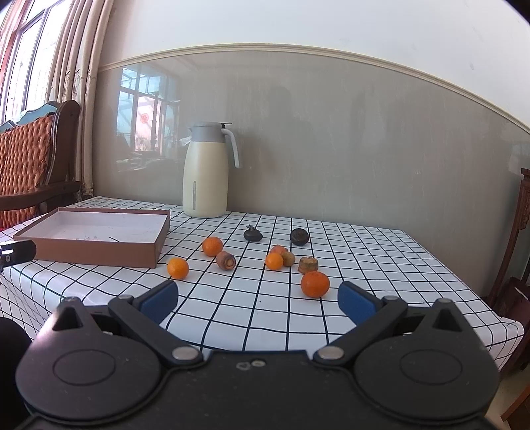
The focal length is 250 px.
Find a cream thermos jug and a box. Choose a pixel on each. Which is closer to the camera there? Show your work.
Cream thermos jug: pixel (205, 187), depth: about 66.8 cm
Box: pixel (120, 230), depth: about 52.8 cm
Comparison: 52.8 < 66.8
Closer: box
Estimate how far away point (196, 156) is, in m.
0.653
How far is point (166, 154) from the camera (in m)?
0.805
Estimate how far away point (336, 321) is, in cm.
29.4
